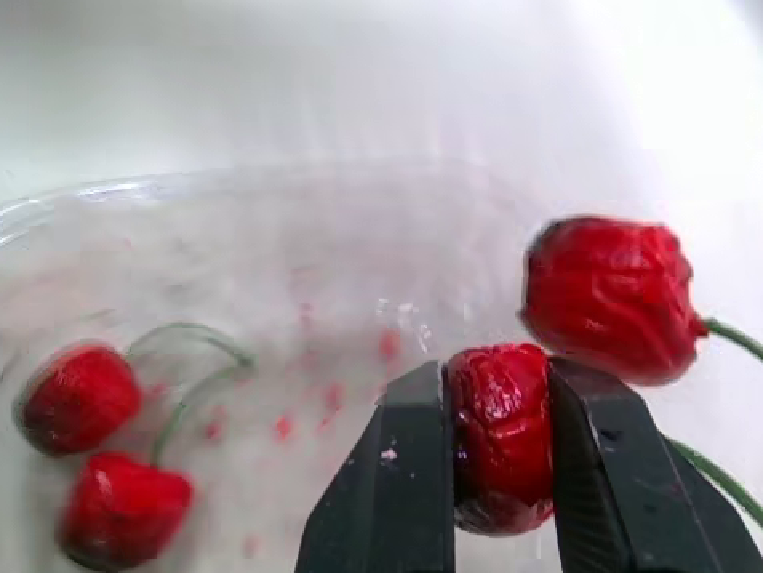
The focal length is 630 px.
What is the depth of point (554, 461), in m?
0.086
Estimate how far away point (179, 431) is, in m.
0.188
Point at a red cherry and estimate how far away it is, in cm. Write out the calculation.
Pixel: (83, 392)
Edge pixels: (47, 364), (107, 437)
Span in the image = sqrt((107 - 47)^2 + (437 - 364)^2) = 94 px
Actual span: about 2.5 cm
Distance = focal length * actual span / span in the image = 630 * 2.5 / 94 = 16.8 cm
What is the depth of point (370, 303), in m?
0.220
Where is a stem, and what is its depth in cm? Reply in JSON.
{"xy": [211, 336], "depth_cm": 19.8}
